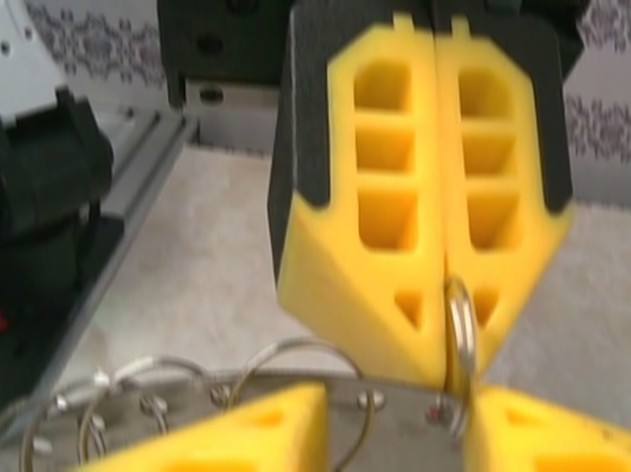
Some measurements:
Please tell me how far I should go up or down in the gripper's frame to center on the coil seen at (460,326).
up: 9 millimeters
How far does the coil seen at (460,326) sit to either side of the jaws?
right: 10 millimeters
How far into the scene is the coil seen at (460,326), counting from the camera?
98 millimeters
